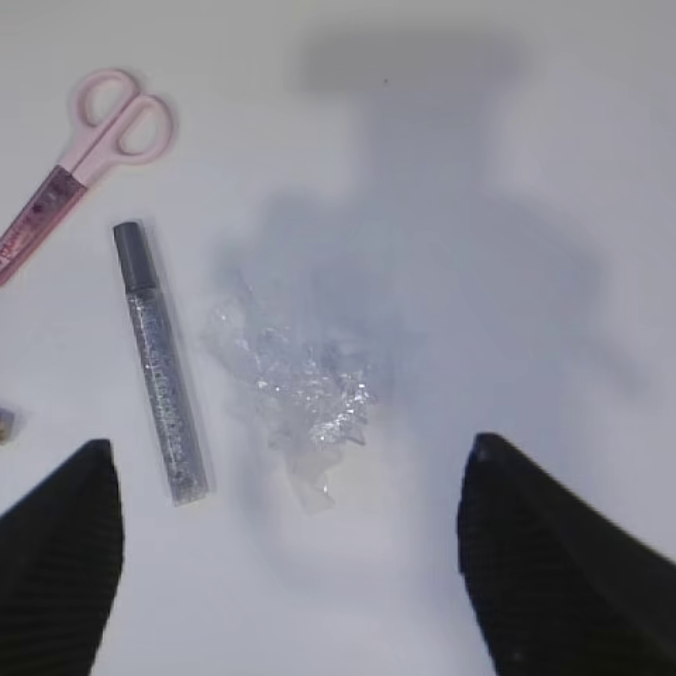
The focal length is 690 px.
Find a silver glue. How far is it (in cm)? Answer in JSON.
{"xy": [161, 364], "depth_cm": 31.1}
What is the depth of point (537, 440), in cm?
29.1
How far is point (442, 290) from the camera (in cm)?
30.3
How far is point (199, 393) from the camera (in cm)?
31.7
